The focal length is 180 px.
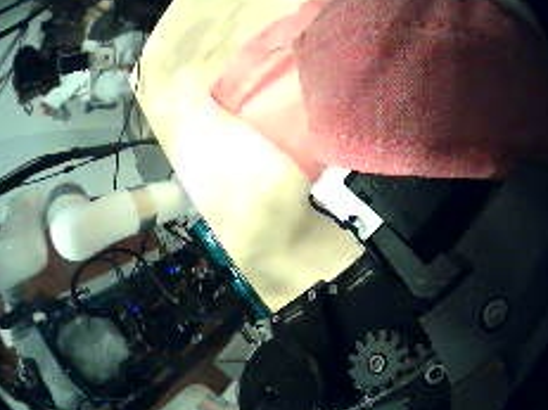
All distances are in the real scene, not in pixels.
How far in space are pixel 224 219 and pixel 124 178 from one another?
1726 millimetres

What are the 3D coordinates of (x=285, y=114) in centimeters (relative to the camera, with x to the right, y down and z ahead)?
(1.7, -11.6, 21.4)

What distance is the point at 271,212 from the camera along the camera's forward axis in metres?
0.292

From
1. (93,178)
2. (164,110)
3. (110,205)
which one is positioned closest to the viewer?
(110,205)

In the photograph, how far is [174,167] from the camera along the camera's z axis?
363 millimetres

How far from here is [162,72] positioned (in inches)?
12.03

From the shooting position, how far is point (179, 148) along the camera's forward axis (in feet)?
1.120

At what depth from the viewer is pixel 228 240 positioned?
13.77 inches

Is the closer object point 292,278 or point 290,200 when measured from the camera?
point 290,200

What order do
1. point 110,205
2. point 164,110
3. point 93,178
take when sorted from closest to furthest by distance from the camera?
1. point 110,205
2. point 164,110
3. point 93,178

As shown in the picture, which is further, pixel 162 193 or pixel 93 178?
pixel 93 178

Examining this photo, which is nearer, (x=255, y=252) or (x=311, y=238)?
(x=311, y=238)

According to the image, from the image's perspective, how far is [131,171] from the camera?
1.463 meters

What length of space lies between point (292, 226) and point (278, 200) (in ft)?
0.154

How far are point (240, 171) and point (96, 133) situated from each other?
84.41 inches

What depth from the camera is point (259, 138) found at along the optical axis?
263mm

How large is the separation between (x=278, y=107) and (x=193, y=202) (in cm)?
30.2

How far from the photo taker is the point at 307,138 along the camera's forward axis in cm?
21.3

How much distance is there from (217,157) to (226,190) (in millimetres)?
64

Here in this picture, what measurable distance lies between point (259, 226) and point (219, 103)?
8.57 inches

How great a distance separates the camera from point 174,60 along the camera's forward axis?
0.928ft

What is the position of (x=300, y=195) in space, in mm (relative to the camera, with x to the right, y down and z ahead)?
(39, -14, 264)

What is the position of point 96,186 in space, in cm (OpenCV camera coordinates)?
(-156.7, -12.9, 111.2)
